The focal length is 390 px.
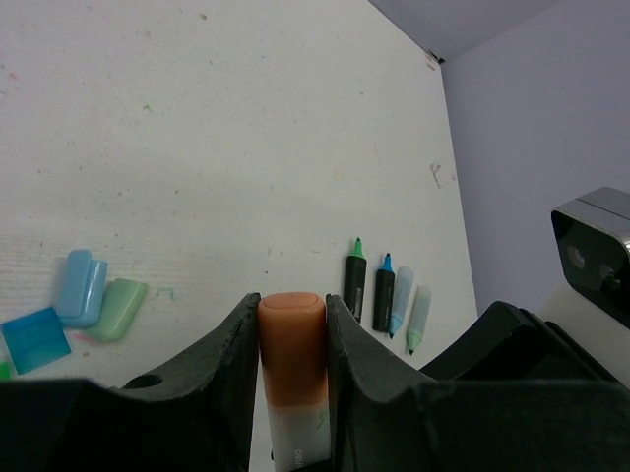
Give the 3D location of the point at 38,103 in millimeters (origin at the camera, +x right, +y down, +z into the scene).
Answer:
(-185, -88, 248)

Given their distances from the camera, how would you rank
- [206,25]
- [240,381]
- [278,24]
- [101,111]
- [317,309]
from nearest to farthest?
[240,381], [317,309], [101,111], [206,25], [278,24]

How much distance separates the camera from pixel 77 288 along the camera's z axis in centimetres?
22.6

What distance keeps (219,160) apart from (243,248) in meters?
0.081

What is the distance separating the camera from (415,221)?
22.55 inches

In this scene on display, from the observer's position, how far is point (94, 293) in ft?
0.761

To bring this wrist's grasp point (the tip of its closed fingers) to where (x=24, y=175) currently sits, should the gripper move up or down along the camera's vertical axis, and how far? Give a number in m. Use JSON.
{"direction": "up", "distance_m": 0.064}

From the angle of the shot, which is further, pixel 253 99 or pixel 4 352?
pixel 253 99

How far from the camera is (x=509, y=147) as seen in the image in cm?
70.4

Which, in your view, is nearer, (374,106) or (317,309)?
(317,309)

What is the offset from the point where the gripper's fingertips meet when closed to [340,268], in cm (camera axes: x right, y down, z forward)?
(2.9, 0.9, 28.3)

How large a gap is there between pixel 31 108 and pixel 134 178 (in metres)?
0.073

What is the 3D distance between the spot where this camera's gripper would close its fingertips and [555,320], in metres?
0.112

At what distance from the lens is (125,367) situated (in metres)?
0.255

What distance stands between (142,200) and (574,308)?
27.6cm

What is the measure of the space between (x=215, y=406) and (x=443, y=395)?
4.5cm

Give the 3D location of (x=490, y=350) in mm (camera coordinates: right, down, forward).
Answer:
(69, 46, 156)

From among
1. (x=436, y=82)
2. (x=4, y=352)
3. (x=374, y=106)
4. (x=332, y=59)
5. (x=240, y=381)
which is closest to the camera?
(x=240, y=381)

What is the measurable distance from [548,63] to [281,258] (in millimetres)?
631

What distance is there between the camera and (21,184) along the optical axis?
23.3cm

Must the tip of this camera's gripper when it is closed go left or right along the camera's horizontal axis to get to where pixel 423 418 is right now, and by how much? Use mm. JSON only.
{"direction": "right", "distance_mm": 17}

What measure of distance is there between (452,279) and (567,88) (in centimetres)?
38.8

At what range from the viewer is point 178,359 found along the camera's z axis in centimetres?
8.6

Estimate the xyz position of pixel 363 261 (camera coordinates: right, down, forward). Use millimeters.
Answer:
(48, 25, 438)

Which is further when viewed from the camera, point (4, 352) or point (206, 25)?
point (206, 25)

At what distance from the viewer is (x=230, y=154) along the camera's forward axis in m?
0.352

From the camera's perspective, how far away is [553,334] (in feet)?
0.498
